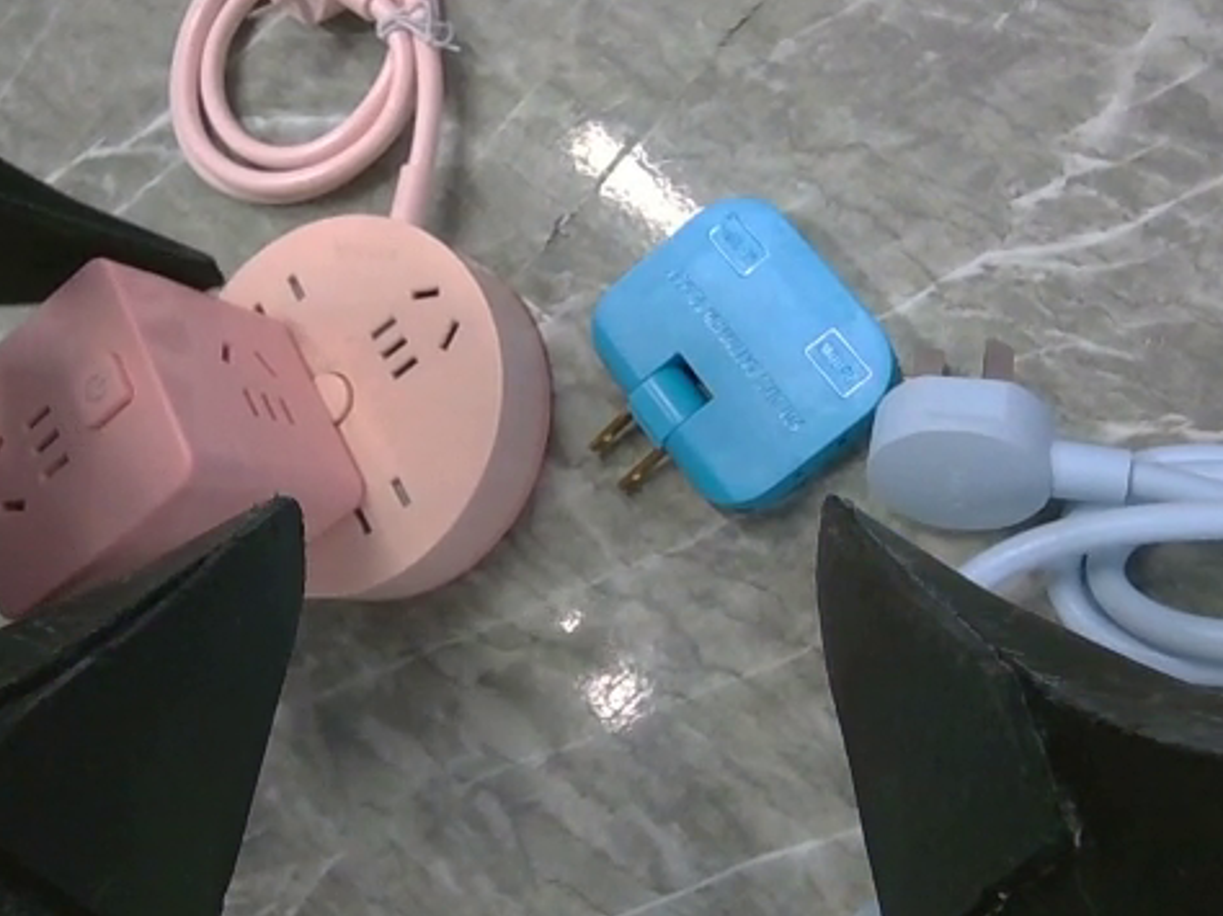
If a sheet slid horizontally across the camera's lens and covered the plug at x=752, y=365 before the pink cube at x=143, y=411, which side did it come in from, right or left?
right
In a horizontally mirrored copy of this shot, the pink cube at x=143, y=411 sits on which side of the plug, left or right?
right
